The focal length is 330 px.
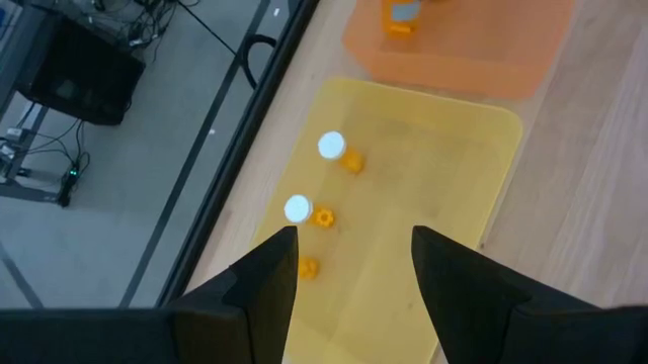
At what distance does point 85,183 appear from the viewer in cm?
211.0

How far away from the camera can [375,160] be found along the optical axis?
0.351 meters

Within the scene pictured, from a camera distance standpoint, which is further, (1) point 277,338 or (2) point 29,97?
(2) point 29,97

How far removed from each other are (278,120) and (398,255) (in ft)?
0.742

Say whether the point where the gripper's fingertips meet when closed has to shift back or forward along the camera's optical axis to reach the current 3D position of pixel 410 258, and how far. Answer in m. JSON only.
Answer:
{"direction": "forward", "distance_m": 0.202}

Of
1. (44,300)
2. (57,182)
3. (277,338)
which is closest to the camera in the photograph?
(277,338)

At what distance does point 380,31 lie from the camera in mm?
384

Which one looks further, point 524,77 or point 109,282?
point 109,282

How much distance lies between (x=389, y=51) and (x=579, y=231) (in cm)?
26.0

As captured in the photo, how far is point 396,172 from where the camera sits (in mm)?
338

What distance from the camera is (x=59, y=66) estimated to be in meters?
1.776

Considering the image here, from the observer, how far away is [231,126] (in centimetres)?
165.3

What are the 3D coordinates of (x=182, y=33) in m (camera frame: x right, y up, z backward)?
(-0.902, 0.949, -2.038)

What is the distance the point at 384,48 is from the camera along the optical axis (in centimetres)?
38.1

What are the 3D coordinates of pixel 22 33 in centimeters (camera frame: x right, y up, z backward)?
(-164.3, 81.8, -175.9)

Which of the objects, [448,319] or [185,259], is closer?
[448,319]

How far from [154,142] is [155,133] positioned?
0.051m

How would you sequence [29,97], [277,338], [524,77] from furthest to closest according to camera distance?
[29,97]
[524,77]
[277,338]

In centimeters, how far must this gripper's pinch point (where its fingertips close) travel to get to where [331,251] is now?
24.4

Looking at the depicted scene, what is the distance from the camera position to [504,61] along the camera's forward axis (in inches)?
12.52

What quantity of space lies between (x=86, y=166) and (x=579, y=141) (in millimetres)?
2608

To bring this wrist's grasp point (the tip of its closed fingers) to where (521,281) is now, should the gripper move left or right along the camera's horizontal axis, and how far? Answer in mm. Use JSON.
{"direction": "right", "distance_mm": 31}

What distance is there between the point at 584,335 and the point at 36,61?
7.787 ft

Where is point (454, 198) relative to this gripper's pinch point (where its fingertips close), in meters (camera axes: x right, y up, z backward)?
(0.110, 0.006, -0.198)

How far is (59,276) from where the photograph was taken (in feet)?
6.500

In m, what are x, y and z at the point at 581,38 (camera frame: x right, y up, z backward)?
(0.230, 0.132, -0.293)

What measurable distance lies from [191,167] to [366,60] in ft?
5.114
